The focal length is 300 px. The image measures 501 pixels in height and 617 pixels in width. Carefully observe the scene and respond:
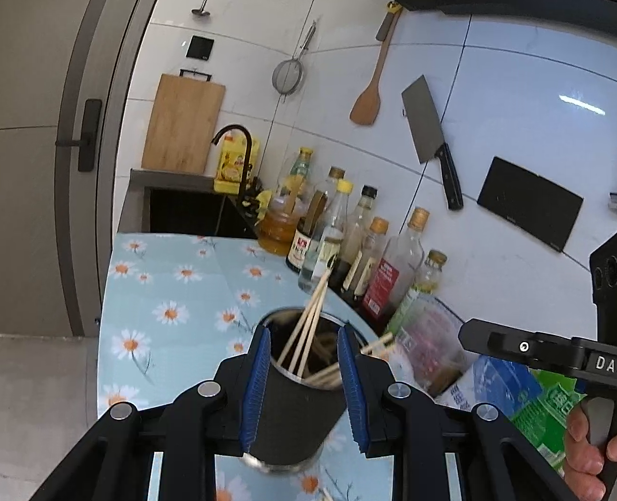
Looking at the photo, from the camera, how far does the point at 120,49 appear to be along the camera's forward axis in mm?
714

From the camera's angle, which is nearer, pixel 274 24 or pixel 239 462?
pixel 239 462

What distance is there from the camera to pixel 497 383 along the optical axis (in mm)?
330

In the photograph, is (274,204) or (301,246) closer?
(301,246)

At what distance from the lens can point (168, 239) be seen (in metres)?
0.66

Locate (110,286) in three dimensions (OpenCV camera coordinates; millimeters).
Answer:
(-350, 61, 437)

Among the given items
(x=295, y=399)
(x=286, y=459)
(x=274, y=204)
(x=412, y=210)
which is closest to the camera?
(x=295, y=399)

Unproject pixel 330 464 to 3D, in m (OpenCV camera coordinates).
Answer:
(0.027, 0.254, 0.283)

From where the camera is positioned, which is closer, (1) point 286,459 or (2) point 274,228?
(1) point 286,459

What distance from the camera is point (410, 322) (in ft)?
1.49

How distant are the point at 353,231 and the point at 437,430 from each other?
564 mm

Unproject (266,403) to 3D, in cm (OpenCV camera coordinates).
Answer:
(-3.5, 12.8, 22.2)

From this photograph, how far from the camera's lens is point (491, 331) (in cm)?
13.8

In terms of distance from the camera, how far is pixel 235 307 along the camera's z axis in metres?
0.51

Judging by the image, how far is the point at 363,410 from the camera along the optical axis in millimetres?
76

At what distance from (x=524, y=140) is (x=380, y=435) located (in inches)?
19.40

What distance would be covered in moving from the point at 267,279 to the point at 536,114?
61.6 centimetres

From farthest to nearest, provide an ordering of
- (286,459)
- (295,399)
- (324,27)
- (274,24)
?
(274,24) > (324,27) > (286,459) > (295,399)

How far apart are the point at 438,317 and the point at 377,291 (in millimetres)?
158

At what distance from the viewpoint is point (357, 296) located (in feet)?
1.99

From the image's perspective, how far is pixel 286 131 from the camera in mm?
1027

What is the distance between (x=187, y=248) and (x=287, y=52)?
0.89 metres

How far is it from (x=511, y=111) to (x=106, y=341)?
726 millimetres
